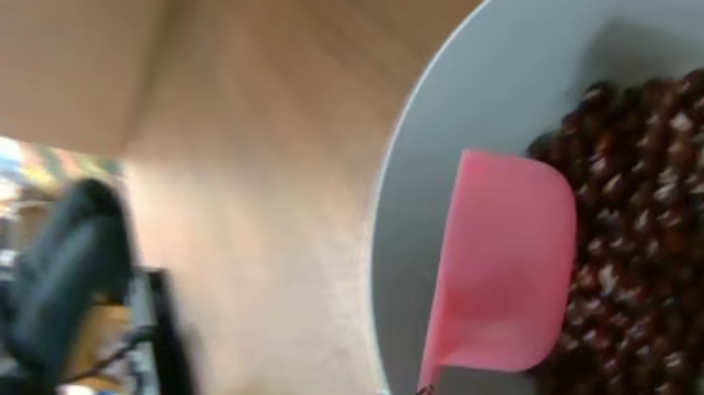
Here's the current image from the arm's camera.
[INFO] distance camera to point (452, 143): 18 centimetres
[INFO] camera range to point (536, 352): 12 centimetres
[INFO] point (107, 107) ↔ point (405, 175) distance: 87 centimetres
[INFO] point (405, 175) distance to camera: 18 centimetres
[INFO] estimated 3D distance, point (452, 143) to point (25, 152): 295 centimetres
